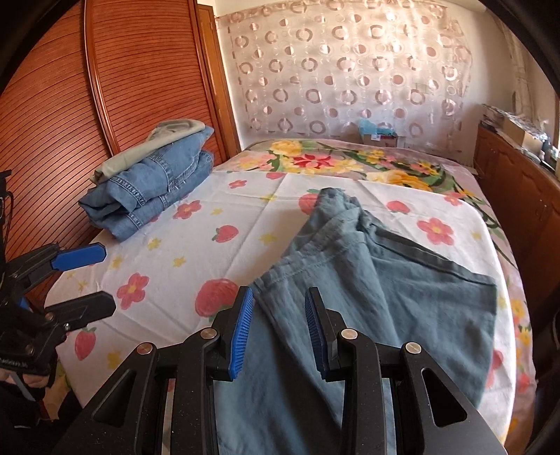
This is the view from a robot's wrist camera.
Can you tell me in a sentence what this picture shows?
A black robot gripper with blue fingertips is held over a bed with a fruit-and-flower patterned sheet and a dark grey garment or cloth spread out on it.
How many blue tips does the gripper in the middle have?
The gripper has two blue tips.
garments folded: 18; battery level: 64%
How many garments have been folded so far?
18 garments
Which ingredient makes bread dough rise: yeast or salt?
Yeast
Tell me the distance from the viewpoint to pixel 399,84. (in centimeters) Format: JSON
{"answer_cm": 150.3}
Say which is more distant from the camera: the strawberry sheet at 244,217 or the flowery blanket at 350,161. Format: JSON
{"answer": "flowery blanket"}
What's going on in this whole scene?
A gripper with blue tips reaches over a bed where a dark grey piece of fabric lies loosely spread on a patterned white sheet. Some folded denim and a beige cloth are stacked on the left side of the bed. Behind it are a pale curtain with round shapes, a reddish-brown slatted panel on the left and wooden furniture on the right.
